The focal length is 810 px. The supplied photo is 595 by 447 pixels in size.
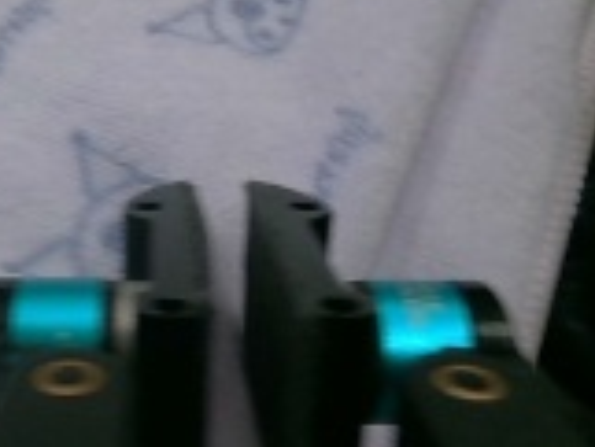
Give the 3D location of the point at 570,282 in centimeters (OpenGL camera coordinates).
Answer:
(8.6, -1.9, -28.1)

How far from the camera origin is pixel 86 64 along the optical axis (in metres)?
0.143

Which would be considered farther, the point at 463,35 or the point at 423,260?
the point at 463,35

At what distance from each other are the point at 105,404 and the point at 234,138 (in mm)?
82

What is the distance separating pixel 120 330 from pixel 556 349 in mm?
216

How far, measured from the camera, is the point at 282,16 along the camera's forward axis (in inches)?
6.50

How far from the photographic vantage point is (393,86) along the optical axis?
0.520ft

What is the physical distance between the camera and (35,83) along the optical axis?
0.136m

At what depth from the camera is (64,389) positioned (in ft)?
0.216

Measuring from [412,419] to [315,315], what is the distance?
0.044 ft

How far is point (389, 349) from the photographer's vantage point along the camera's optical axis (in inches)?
3.26

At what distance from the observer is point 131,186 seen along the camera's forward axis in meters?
0.127

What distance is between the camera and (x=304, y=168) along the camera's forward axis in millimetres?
139

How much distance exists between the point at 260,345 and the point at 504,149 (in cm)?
8.2

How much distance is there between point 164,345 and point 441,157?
87 mm

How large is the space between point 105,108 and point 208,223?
0.099 ft

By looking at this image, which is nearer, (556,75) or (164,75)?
(164,75)

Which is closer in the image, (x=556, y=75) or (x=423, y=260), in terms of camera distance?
(x=423, y=260)

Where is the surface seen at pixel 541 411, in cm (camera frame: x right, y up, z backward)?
(2.0, -1.6, -7.1)

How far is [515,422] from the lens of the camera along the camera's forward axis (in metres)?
0.070

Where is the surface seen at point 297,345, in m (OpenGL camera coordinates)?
(0.000, -0.012, -0.081)
